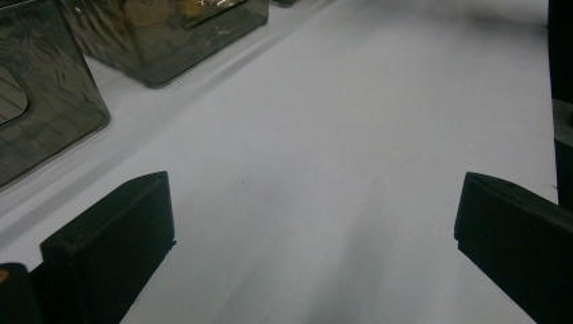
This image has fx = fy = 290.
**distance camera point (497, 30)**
about 33.8 cm

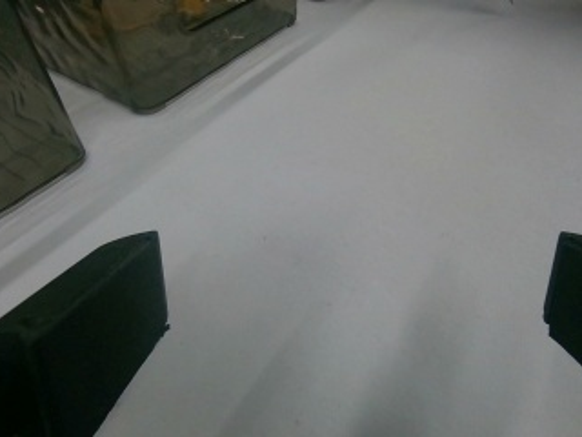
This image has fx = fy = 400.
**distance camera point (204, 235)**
about 16.9 cm

